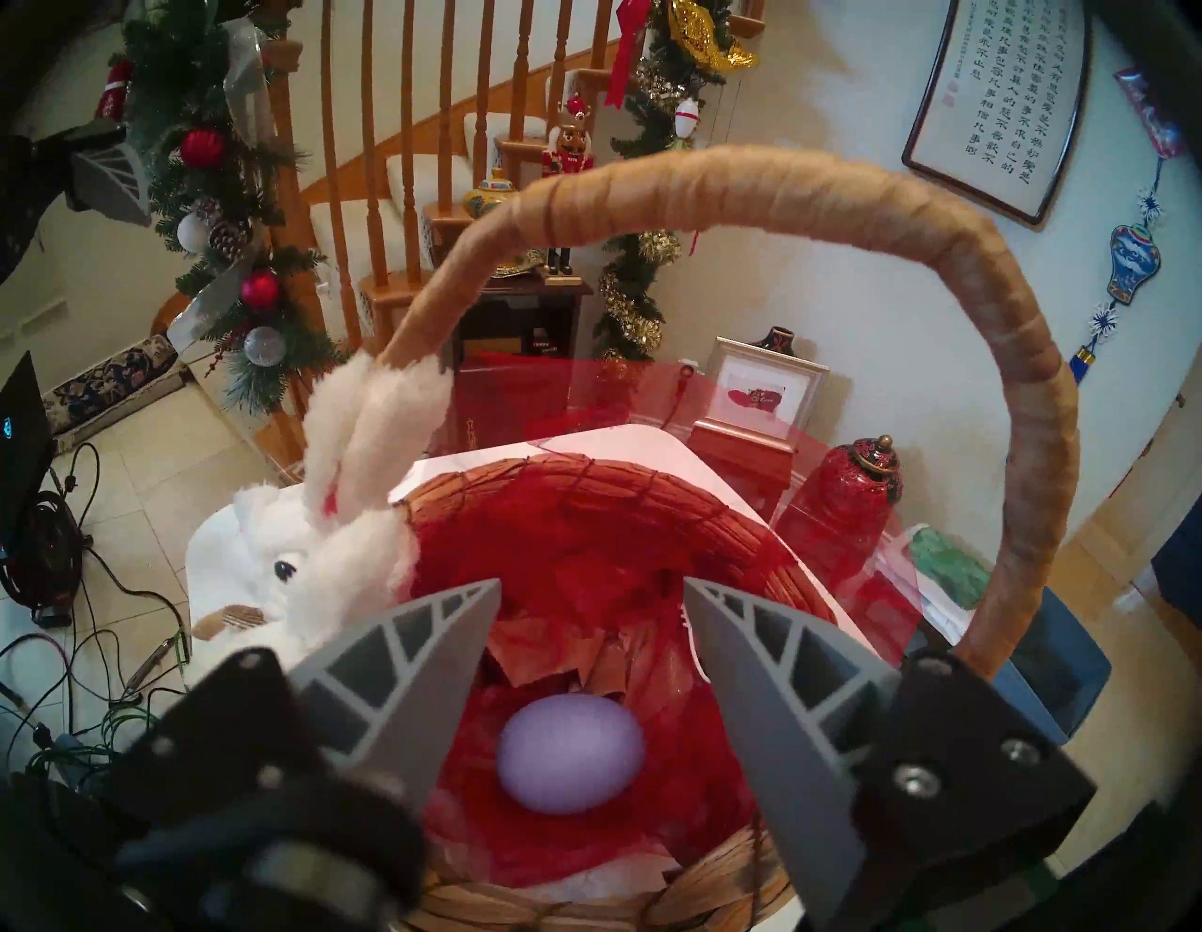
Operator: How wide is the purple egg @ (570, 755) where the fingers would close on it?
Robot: about 5.1 cm
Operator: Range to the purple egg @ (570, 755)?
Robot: about 14.3 cm
